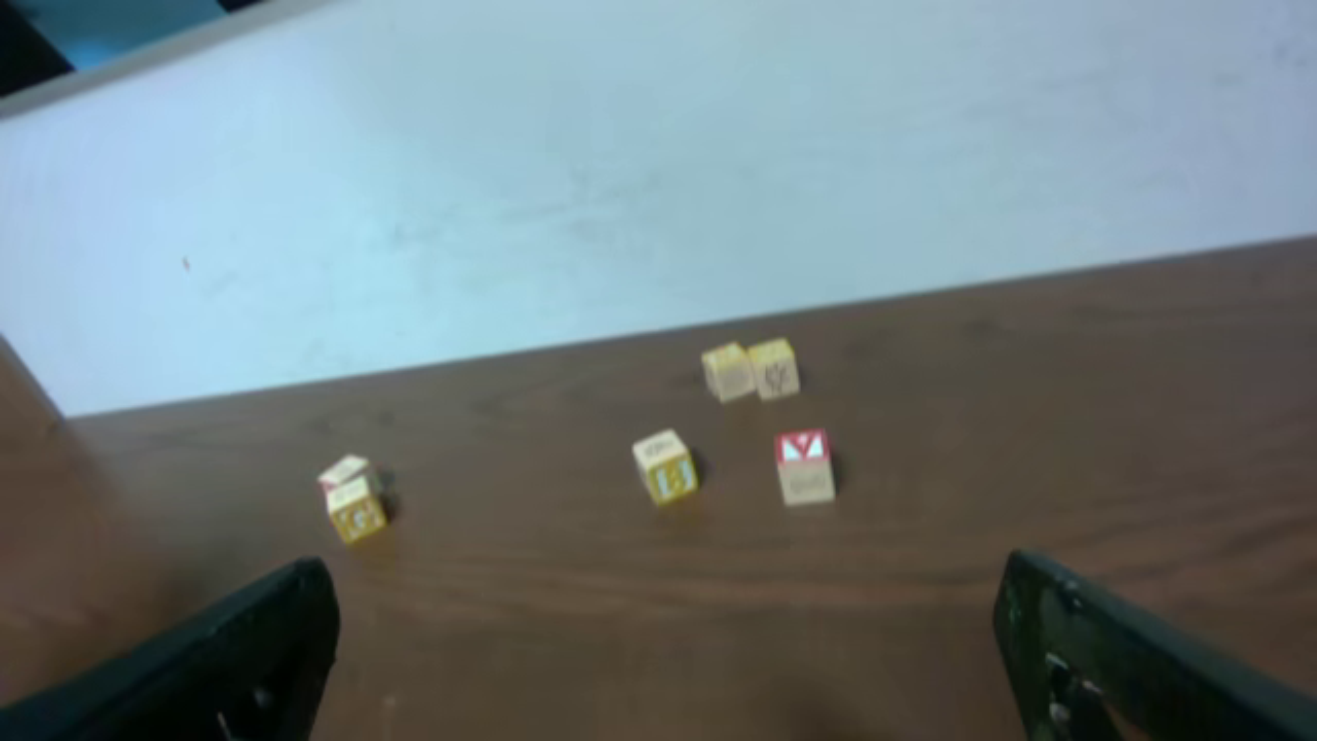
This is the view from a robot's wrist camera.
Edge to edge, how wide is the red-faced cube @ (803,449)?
~0.03 m
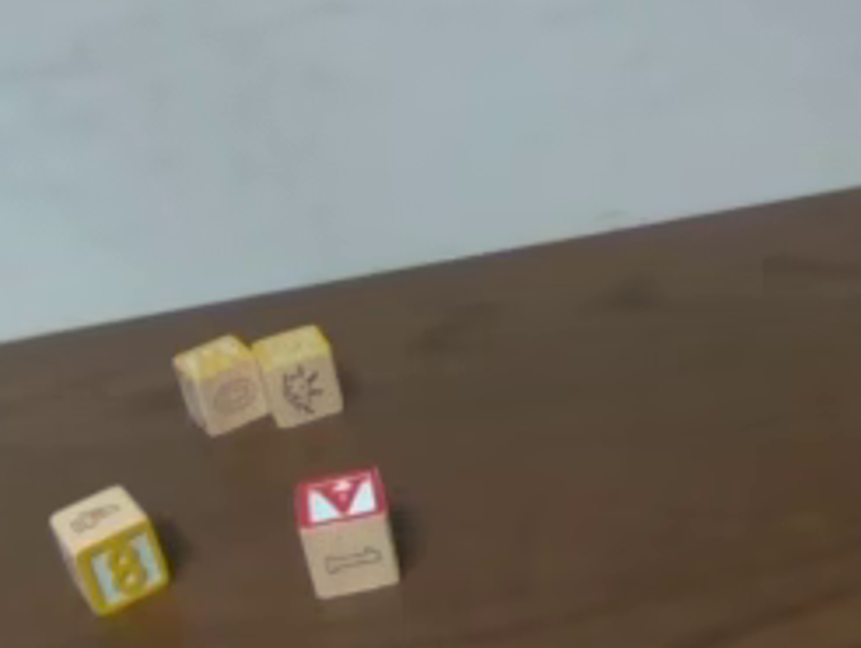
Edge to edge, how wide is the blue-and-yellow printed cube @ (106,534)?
~0.03 m
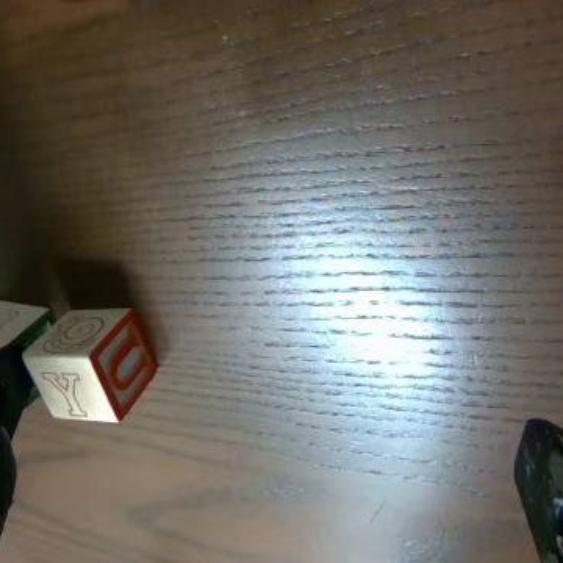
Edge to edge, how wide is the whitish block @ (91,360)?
~0.04 m
